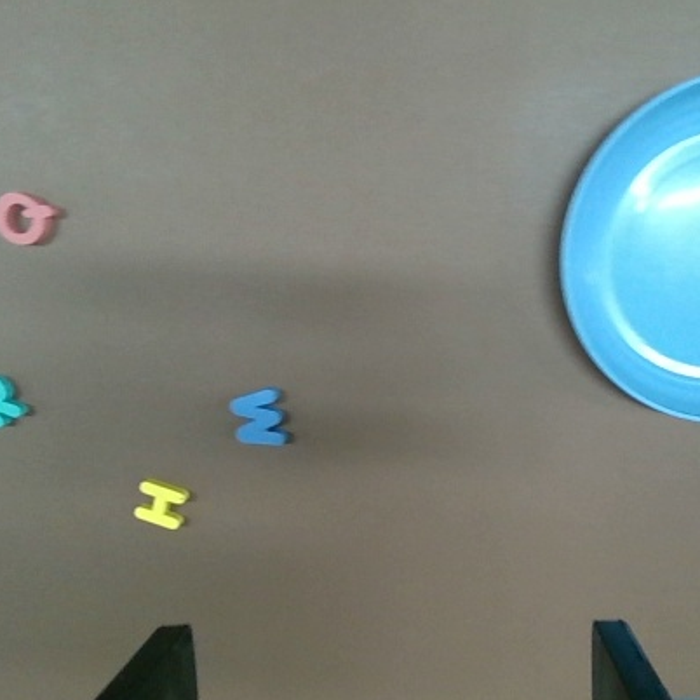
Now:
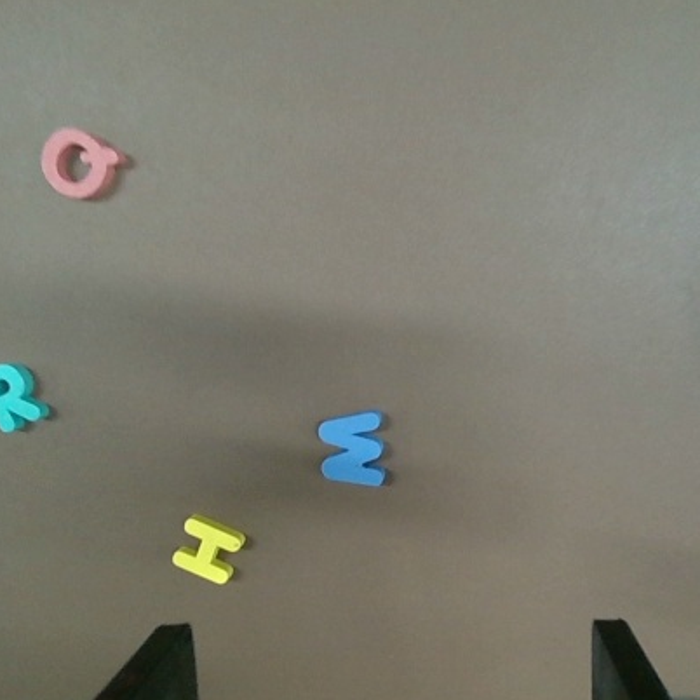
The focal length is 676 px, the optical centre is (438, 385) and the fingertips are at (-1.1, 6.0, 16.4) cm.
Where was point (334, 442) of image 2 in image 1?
[243, 414]
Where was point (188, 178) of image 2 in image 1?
[109, 221]
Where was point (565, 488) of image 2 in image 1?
[423, 432]
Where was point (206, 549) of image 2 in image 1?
[159, 504]
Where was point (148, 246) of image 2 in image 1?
[85, 276]
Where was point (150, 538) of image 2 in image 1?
[115, 500]
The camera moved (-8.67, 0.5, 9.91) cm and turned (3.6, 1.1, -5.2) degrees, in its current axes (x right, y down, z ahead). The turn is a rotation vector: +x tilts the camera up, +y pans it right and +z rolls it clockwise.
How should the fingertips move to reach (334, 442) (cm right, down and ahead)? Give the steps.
Same point in image 1: (243, 414)
Lens distortion: small
With the camera's turn undone = (243, 414) rotated by (-3.6, -1.1, 5.2) degrees = (224, 438)
Shift in x = 224 − 334 = -110 px
Pixels from centre = 224 − 438 = -214 px
Depth = (focal length × move right − pixels from centre × move ahead) ÷ shift = (676 × (-8.67) − (-214) × 9.91) ÷ (-110) = (-5860.92 − (-2120.74)) ÷ (-110) = -3740.18 ÷ (-110) = 34.0 cm
Right of the camera = (x − centre x) × depth ÷ focal length = (334 − 438) × 34.0 ÷ 676 = -5.2 cm
Down from the camera = (y − centre y) × depth ÷ focal length = (442 − 385) × 34.0 ÷ 676 = 2.9 cm
Offset = (right, down, depth) − fingertips = (-5.2, 2.9, 34.0) − (-1.1, 6.0, 16.4) = (-4.1, -3.1, 17.6) cm
Would closing now pinch that exact spot? no
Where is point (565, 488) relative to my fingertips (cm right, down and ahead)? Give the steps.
Same point in image 1: (423, 432)
Lens distortion: small
With the camera's turn undone = (423, 432) rotated by (-3.6, -1.1, 5.2) degrees = (404, 473)
Shift in x = 404 − 565 = -161 px
Pixels from centre = 404 − 438 = -34 px
Depth = (focal length × move right − pixels from centre × move ahead) ÷ shift = (676 × (-8.67) − (-34) × 9.91) ÷ (-161) = (-5860.92 − (-336.94)) ÷ (-161) = -5523.98 ÷ (-161) = 34.3 cm
Right of the camera = (x − centre x) × depth ÷ focal length = (565 − 438) × 34.3 ÷ 676 = 6.4 cm
Down from the camera = (y − centre y) × depth ÷ focal length = (488 − 385) × 34.3 ÷ 676 = 5.2 cm
Offset = (right, down, depth) − fingertips = (6.4, 5.2, 34.3) − (-1.1, 6.0, 16.4) = (7.5, -0.8, 17.9) cm
Would closing now pinch that exact spot? no
